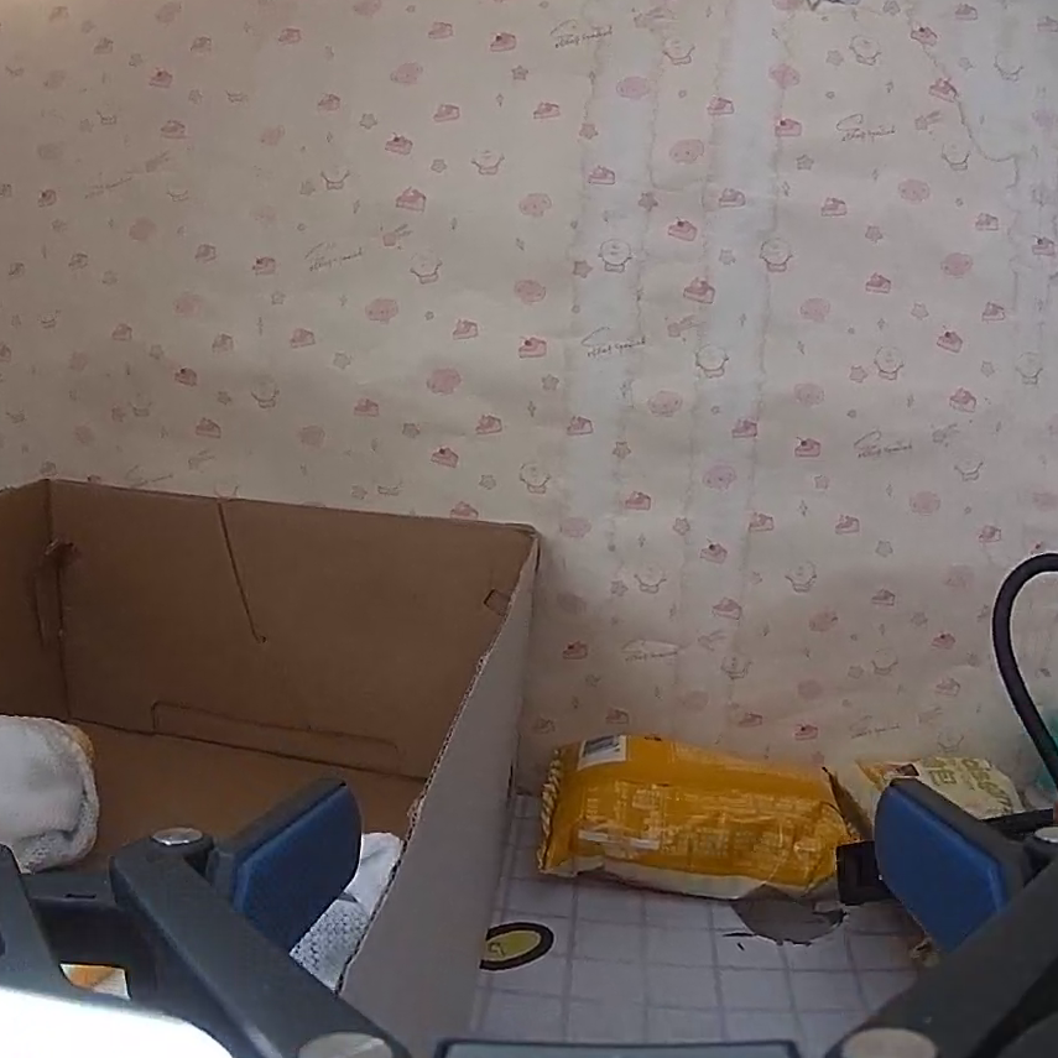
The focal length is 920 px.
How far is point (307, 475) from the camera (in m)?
0.35
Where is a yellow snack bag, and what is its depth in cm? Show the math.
Position in the image: (651, 812)
Edges: (686, 893), (707, 749)
Apparent size = √((707 - 686)² + (893 - 749)²) = 146 px
True size ≈ 5.5 cm
Distance = focal length · true size / apparent size = 920 · 5.5 / 146 = 34.7 cm
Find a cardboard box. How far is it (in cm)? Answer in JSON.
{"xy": [232, 651], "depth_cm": 36.0}
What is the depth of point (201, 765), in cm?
35.8
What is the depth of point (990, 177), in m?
0.31
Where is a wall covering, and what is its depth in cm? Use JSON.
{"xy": [500, 192], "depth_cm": 31.3}
